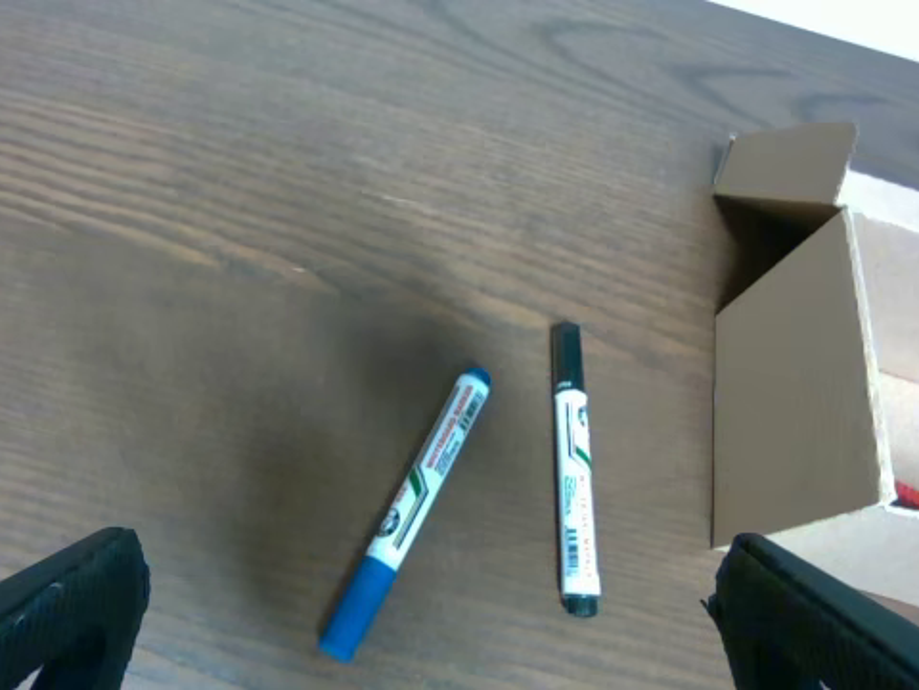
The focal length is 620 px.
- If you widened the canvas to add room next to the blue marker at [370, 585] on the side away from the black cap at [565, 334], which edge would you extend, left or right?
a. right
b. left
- b
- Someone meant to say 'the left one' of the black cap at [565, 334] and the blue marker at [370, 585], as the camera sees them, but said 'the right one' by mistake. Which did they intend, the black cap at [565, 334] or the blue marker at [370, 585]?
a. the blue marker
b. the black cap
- a
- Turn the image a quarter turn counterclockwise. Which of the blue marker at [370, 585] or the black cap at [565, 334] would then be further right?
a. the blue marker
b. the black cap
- a
